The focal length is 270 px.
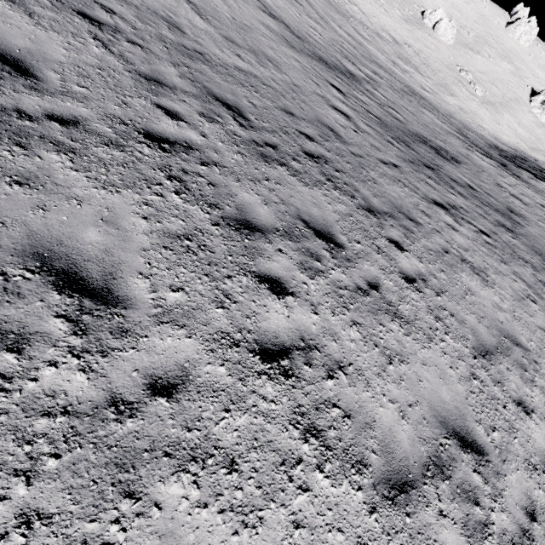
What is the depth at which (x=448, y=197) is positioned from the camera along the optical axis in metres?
11.3

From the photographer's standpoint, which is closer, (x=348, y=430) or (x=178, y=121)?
(x=348, y=430)

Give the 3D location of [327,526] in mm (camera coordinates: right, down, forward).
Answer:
(553, 2558, 2742)

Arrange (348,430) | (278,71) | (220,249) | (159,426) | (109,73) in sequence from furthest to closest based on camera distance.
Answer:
(278,71), (109,73), (220,249), (348,430), (159,426)

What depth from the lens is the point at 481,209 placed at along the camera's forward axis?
12.5 m

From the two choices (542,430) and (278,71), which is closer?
(542,430)

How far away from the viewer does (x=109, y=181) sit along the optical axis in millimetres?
3756

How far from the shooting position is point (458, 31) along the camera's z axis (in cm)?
5188

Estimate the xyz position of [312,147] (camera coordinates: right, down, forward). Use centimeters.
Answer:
(115, -356, 777)

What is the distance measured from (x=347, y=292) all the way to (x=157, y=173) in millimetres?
3721

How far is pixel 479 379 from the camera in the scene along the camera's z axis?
531 centimetres

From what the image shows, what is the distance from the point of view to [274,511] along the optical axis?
2.60 metres

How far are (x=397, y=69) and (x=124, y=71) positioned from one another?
128ft

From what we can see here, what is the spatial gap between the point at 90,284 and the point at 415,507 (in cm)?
459

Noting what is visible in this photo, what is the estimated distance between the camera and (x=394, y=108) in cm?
1766

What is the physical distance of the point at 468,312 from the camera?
6.52 m

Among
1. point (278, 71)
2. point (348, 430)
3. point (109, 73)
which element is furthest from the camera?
point (278, 71)

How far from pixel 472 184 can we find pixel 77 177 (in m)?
18.0

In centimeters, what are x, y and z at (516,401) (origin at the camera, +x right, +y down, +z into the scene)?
(494, 261, 552)

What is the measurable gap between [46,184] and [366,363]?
16.1 feet

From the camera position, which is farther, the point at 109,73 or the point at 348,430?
the point at 109,73

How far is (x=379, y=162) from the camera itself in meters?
9.82

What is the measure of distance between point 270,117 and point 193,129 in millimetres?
3012
